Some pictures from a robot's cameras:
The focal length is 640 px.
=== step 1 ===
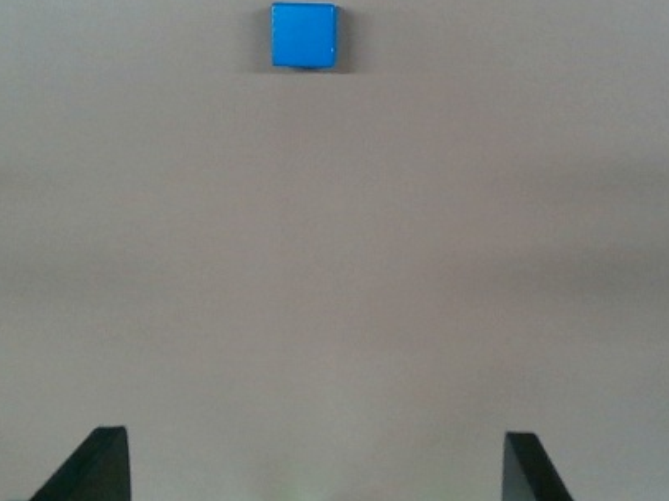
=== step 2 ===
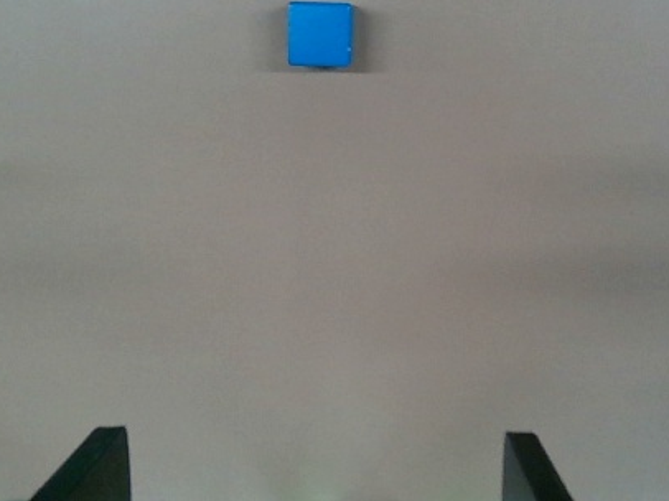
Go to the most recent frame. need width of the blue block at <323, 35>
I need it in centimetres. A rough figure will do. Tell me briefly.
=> 5cm wide.
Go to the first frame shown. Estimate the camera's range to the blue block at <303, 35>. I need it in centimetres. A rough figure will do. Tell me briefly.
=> Around 51cm.
